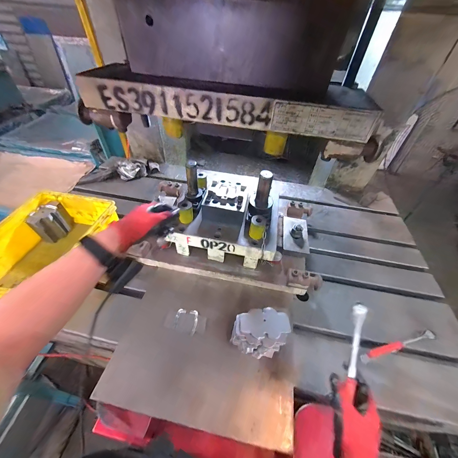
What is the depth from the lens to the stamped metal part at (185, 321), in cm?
55.2
